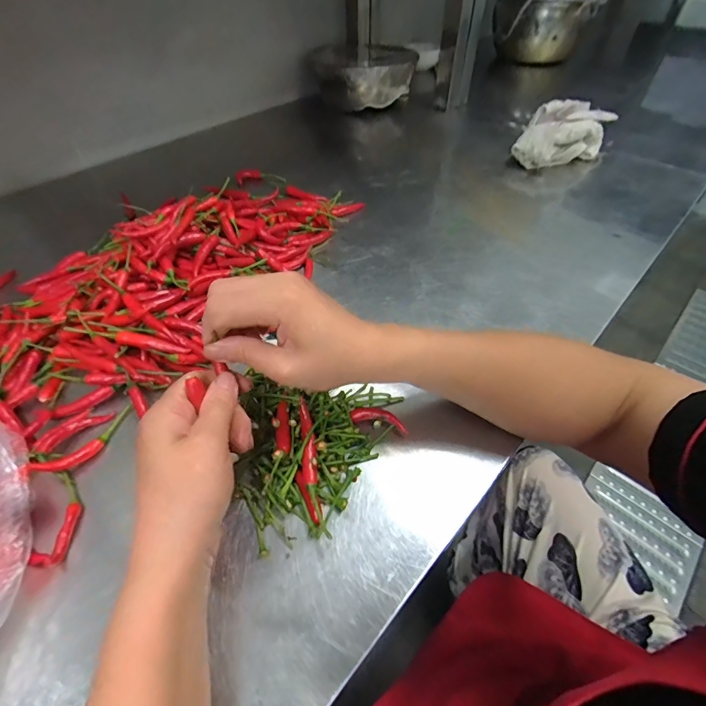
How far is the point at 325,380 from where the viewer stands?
0.265 m

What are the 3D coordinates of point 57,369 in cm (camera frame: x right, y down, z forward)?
(-28.7, 1.6, 37.9)

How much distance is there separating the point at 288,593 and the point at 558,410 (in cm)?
23.6

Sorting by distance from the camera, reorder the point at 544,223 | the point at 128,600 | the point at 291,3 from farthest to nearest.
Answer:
the point at 291,3 → the point at 544,223 → the point at 128,600

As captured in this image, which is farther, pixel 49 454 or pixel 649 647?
pixel 649 647

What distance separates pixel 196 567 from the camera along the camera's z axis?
208mm

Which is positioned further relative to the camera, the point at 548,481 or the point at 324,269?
the point at 548,481

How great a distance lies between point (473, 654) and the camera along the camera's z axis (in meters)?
0.514

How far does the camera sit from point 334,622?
0.837 feet

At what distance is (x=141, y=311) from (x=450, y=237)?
1.306ft

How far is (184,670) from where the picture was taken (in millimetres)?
196

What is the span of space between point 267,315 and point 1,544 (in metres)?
0.228

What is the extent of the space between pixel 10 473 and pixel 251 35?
0.947m

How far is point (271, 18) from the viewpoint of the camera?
2.720 feet

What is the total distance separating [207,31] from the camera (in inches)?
31.74

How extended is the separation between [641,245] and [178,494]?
0.607m

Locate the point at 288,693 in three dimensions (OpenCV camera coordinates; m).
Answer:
(-0.038, 0.203, 0.233)

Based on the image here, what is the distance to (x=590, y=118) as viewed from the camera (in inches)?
26.28

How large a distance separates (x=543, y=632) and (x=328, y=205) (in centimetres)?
63.0

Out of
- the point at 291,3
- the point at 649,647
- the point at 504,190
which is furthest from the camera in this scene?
the point at 291,3

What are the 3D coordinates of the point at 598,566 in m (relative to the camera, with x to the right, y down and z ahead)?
(0.321, 0.278, 0.510)

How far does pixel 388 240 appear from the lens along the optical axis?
0.537 meters

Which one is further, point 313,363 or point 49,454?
point 49,454
